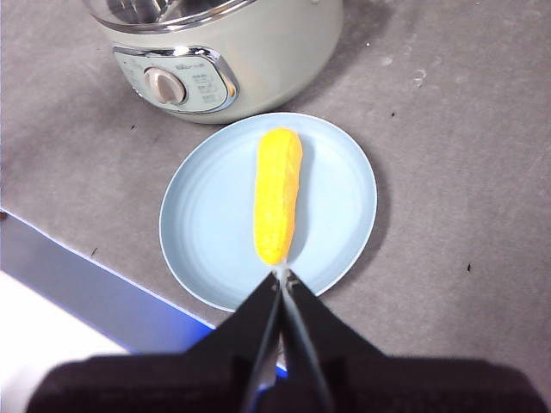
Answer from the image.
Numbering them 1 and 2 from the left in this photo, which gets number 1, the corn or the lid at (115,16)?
the lid
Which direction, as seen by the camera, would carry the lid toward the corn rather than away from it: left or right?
right
